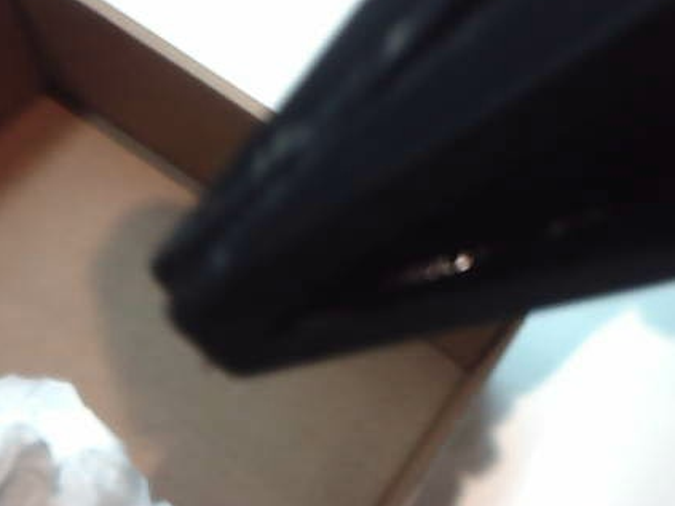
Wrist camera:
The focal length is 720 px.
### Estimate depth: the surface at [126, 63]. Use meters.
Somewhere near 0.22 meters.

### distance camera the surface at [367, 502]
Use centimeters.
Close to 21 centimeters.

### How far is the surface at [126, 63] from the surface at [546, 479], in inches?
The distance is about 7 inches.

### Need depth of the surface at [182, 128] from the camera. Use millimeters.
The surface at [182, 128] sits about 231 millimeters away.

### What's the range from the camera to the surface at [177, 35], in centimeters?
The camera is 29 centimeters from the surface at [177, 35].

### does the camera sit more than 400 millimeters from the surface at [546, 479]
nope

